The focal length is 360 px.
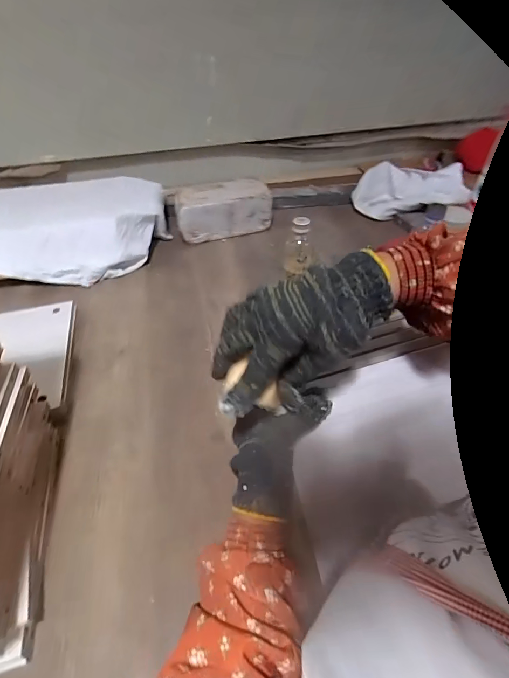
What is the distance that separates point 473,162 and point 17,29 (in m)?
1.486

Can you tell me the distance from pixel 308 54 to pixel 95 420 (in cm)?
95.7

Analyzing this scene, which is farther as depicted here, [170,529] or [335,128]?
[335,128]

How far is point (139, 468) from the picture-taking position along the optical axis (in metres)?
0.493

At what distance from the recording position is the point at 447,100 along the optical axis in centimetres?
111.9

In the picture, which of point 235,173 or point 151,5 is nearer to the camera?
point 151,5

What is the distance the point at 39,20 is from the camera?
80.9 centimetres

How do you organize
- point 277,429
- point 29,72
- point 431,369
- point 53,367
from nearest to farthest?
point 277,429
point 431,369
point 53,367
point 29,72

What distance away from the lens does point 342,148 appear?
118.6 centimetres

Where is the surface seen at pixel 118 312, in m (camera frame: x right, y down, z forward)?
(-0.272, -0.052, 0.718)

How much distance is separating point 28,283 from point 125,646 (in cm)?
71.2

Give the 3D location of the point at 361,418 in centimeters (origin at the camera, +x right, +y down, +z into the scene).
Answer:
(10.5, 7.8, 35.3)

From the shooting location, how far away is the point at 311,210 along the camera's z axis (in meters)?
1.031

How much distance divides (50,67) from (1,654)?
3.986ft

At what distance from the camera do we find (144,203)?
889 mm

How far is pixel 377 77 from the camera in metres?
0.984

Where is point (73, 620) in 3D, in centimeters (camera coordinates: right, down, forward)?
(-19.8, 30.8, 39.2)

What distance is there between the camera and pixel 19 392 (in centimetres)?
42.2

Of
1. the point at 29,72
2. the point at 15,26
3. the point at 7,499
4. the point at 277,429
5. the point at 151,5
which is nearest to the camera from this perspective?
the point at 277,429

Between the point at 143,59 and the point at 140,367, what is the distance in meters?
0.762

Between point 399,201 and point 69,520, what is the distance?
96.6 centimetres

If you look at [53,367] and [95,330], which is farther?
[95,330]

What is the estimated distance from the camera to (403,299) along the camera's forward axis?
268mm
